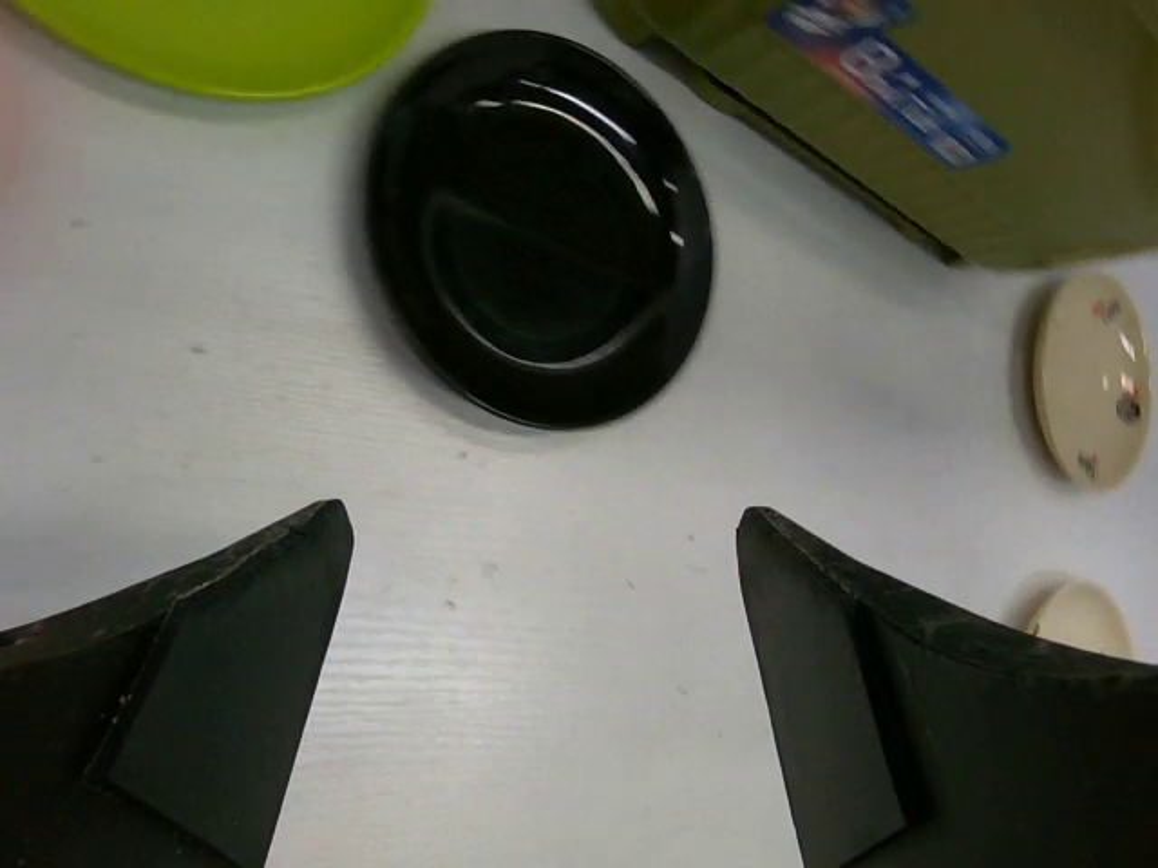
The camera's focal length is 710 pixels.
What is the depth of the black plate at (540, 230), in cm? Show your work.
Real size ≈ 14.7 cm
Edge pixels: (450, 48), (630, 409)
Size in pixels = √((630 − 450)² + (409 − 48)²) = 403 px
Depth = focal length × real size / size in pixels = 710 × 14.7 / 403 = 25.9 cm
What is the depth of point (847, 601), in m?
0.091
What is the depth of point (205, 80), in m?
0.215
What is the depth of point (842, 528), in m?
0.369
